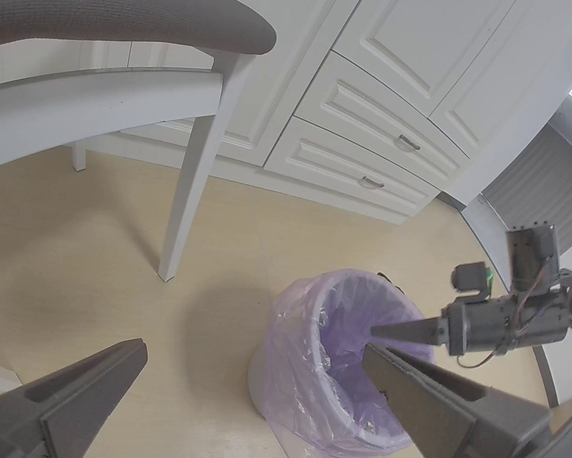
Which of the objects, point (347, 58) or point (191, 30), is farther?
point (347, 58)

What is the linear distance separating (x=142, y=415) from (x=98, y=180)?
1.684 feet

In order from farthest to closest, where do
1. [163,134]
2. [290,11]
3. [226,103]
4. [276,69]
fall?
1. [163,134]
2. [276,69]
3. [290,11]
4. [226,103]

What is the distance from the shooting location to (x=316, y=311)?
0.27 meters

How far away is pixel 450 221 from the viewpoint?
6.032 feet

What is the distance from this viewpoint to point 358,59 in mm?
487

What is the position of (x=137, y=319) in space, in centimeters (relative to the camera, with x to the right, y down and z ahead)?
(-25.3, 15.9, 35.1)

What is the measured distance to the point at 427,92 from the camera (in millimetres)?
588

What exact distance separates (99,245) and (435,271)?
1310mm

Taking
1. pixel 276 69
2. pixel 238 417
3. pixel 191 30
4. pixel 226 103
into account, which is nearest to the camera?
pixel 191 30

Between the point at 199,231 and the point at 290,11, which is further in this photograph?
the point at 199,231

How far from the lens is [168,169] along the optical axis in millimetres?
612

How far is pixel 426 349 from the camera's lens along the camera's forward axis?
1.058 feet

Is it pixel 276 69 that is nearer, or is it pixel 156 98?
pixel 156 98

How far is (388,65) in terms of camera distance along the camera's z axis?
1.668ft

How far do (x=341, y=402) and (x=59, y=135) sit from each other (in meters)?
0.32

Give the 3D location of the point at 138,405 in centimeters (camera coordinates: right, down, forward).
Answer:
(-21.6, 27.2, 27.0)

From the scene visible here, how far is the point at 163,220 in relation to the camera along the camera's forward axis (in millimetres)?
507

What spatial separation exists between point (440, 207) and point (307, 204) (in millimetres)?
1673

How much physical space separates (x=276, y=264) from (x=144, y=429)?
17.57 inches

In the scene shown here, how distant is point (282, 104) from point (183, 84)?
45.0cm

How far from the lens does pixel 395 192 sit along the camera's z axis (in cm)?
91.7

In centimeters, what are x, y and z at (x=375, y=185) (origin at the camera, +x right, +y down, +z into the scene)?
(32.8, -15.6, 85.7)
